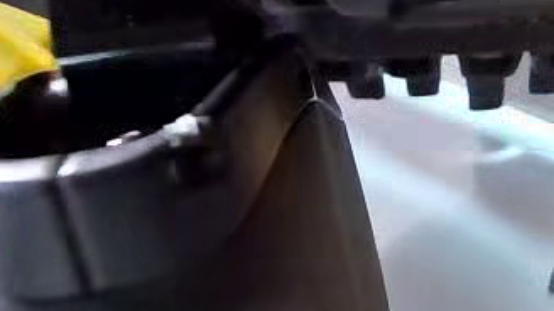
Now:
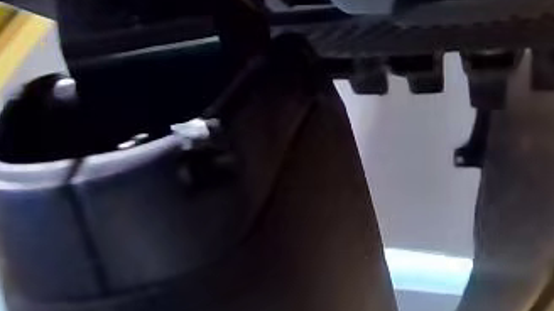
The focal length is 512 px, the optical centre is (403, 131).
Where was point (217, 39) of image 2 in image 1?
on the gripper
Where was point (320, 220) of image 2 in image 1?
on the gripper
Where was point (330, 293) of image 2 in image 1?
on the gripper
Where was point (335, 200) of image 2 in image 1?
on the gripper
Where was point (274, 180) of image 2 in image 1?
on the gripper
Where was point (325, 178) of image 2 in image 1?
on the gripper
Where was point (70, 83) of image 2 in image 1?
on the gripper
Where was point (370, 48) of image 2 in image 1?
on the gripper
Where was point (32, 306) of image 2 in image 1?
on the gripper
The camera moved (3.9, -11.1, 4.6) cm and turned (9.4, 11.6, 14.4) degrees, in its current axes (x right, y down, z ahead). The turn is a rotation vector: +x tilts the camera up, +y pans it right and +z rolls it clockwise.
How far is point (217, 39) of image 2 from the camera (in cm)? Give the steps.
Same point in image 1: it moves with the camera, so can't triangulate
Depth: about 6.0 cm
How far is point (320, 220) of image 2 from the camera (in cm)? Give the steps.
Same point in image 1: it moves with the camera, so can't triangulate
Depth: about 6.7 cm
